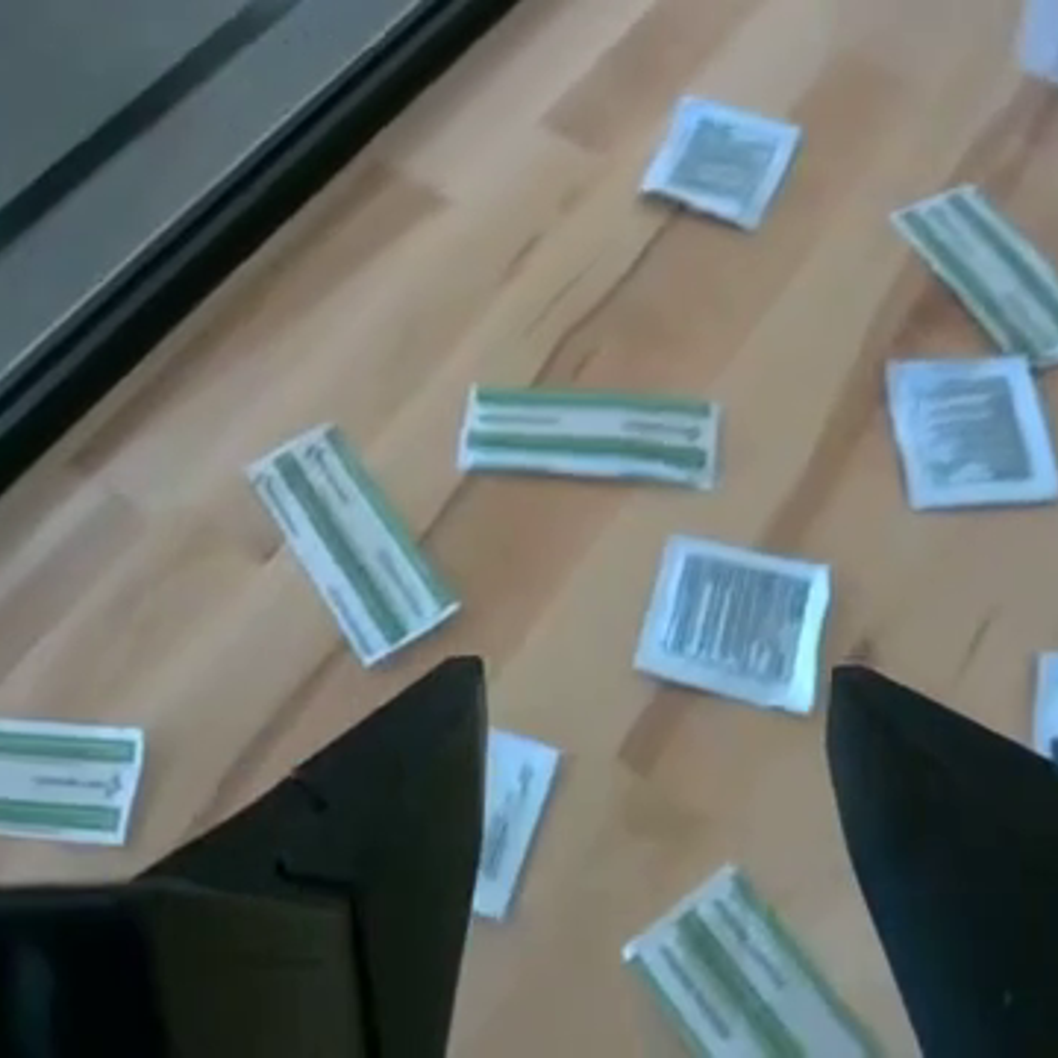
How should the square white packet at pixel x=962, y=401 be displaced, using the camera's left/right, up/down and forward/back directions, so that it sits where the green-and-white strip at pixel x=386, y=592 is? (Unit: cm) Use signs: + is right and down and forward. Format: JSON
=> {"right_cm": -19.9, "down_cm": 6.6, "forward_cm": -2.5}
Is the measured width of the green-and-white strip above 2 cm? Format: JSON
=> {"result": true}
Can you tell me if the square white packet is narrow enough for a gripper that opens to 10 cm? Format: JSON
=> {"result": true}
